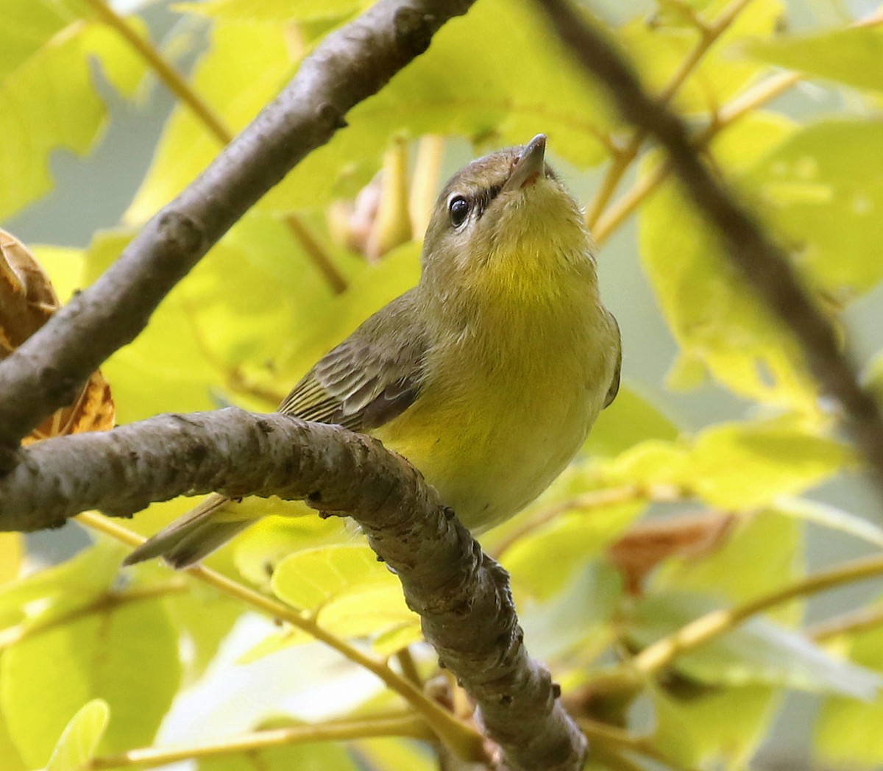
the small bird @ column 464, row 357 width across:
0.043 metres.
